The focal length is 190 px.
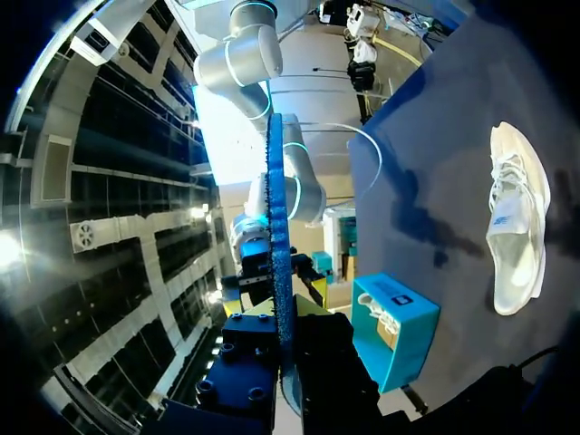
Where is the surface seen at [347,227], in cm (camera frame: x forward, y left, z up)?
(193.7, -62.3, -5.0)

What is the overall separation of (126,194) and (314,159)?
4.082 meters

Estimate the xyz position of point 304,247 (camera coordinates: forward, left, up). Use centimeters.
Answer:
(247.3, -22.3, -33.3)

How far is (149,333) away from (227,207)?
398.3 cm

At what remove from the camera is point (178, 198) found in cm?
494.9

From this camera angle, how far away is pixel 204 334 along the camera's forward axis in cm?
519.1

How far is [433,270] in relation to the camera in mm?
397

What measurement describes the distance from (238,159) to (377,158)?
1.365m

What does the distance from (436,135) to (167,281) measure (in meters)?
5.561

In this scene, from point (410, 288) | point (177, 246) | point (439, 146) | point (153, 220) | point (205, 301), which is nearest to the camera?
point (439, 146)

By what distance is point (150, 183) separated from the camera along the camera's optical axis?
3.908 m

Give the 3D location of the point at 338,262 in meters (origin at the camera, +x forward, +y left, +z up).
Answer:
(1.894, -0.520, -0.412)

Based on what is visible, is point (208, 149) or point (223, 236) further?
point (223, 236)

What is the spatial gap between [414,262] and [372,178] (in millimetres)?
412

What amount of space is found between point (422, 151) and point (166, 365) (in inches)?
236.57

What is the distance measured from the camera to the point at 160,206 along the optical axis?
4.271 meters

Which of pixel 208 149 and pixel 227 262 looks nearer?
pixel 208 149

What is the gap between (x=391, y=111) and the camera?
50.0 cm

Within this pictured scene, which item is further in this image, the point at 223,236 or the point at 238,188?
the point at 223,236

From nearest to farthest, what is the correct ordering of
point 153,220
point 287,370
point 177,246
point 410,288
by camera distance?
point 287,370
point 410,288
point 153,220
point 177,246

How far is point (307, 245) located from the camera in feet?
8.075

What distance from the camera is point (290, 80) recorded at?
1.851 metres

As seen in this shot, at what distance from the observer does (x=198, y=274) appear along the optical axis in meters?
5.546
